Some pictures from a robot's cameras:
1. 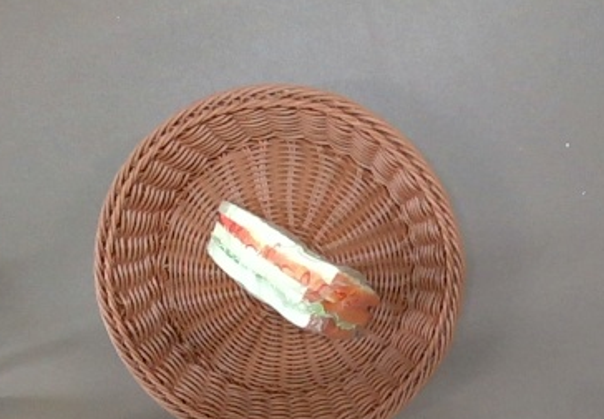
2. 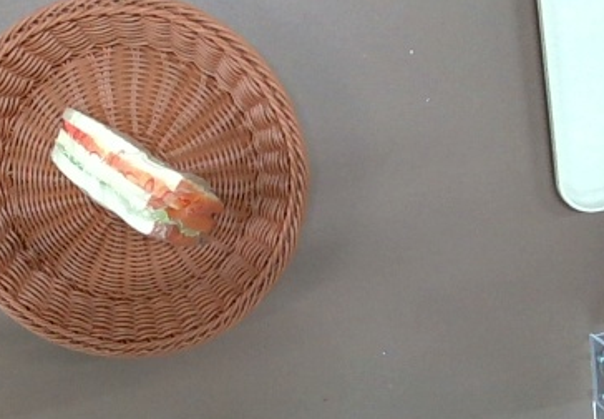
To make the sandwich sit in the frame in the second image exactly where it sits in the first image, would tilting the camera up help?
yes
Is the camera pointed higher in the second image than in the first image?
no
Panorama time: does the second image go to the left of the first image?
no
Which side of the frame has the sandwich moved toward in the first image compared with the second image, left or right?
right
